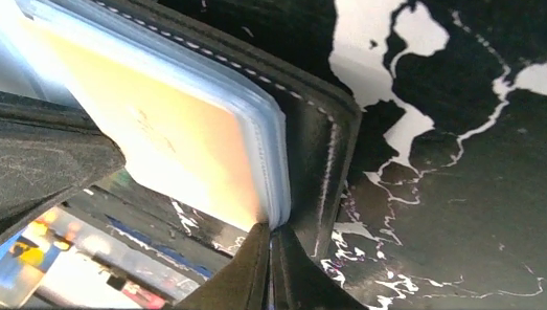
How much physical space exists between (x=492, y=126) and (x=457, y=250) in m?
0.050

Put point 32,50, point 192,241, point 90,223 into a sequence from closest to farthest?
point 32,50 < point 192,241 < point 90,223

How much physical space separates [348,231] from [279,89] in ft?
0.233

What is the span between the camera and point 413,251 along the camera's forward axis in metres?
0.124

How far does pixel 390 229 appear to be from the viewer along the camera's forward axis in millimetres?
119

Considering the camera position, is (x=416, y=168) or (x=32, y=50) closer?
(x=416, y=168)

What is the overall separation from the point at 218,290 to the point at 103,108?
0.056 m

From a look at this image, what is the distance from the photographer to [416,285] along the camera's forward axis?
14.4 centimetres

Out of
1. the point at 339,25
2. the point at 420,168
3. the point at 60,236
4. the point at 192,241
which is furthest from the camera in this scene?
the point at 60,236

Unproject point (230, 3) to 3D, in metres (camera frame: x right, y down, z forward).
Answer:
(-0.007, -0.025, 0.077)

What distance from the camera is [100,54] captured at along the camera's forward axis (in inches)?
3.42

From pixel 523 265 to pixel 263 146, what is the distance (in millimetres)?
66

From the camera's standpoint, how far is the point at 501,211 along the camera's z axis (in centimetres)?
8.9

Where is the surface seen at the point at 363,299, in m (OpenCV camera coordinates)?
(0.037, 0.059, 0.183)

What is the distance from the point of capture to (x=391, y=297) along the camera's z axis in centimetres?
16.7

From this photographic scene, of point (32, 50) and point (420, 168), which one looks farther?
point (32, 50)

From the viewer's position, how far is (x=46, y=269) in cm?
76.2

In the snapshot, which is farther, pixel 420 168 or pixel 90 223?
pixel 90 223

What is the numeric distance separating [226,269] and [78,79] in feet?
0.180

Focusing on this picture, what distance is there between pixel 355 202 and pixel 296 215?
1.7 centimetres

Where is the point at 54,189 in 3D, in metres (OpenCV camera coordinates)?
(-0.068, 0.011, 0.140)

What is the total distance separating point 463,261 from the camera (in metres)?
0.114

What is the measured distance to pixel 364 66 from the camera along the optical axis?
0.074 m
